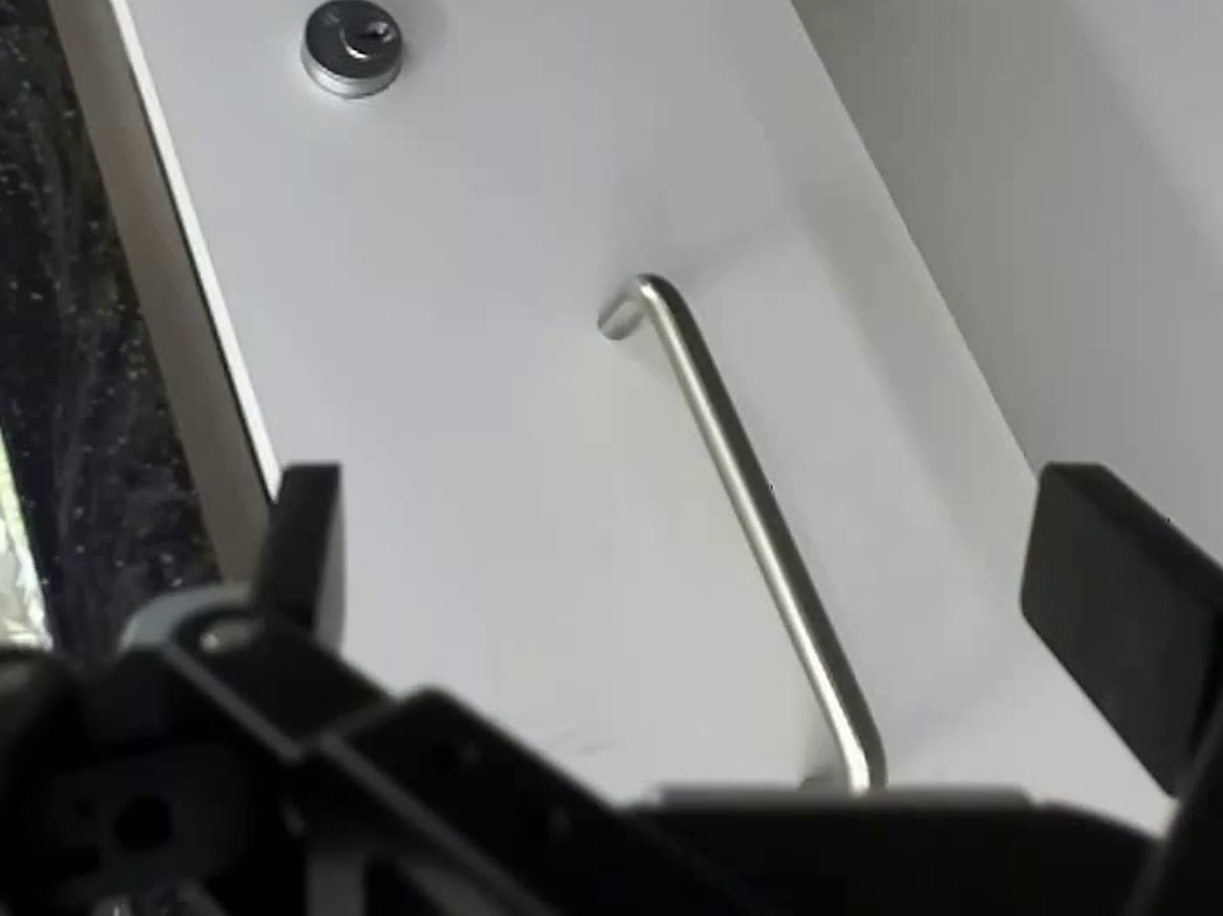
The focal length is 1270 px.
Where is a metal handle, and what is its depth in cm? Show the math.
Location: (643, 298)
Opposite edges: (625, 283), (884, 765)
Span in pixels = sqrt((884 - 625)^2 + (765 - 283)^2) = 547 px
Actual span ≈ 9.9 cm
Distance = focal length * actual span / span in pixels = 1270 * 9.9 / 547 = 23.0 cm
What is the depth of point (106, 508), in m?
0.285
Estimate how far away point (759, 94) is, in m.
0.299
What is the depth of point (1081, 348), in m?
0.367
